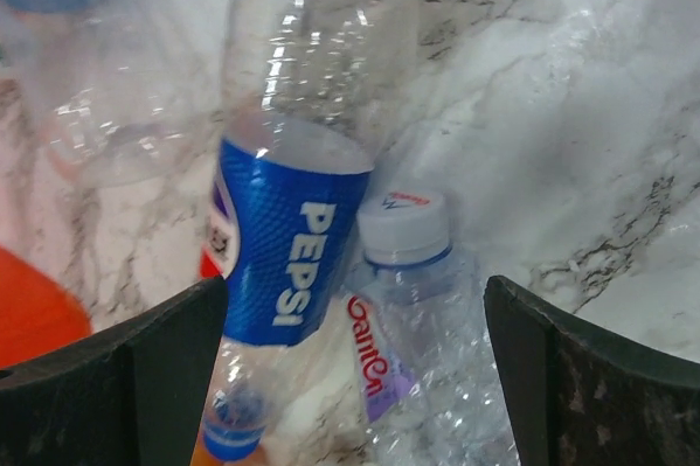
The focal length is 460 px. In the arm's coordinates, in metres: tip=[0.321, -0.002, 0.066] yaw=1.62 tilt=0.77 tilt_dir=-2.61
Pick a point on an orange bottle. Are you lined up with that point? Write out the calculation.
Orange bottle: pixel (39, 319)
Spot straight below the gripper: (382, 268)
Error right in the picture: about -0.221 m
Error up in the picture: about -0.054 m
Picture right, in the arm's axes = (cos(yaw), sin(yaw)) = (cos(1.62), sin(1.62)) = (-0.049, 0.999)
Picture up, in the arm's axes = (-sin(yaw), cos(yaw)) = (-0.999, -0.049)
Move = error right * picture right + error up * picture up = -0.221 * (-0.049, 0.999) + (-0.054) * (-0.999, -0.049) = (0.065, -0.218) m
Goal = tip + move = (0.321, -0.002) + (0.065, -0.218) = (0.386, -0.220) m
Length of the move = sqrt(0.065^2 + (-0.218)^2) = 0.227 m
Lined up (within 0.02 m)? 0.227 >= 0.02, so no
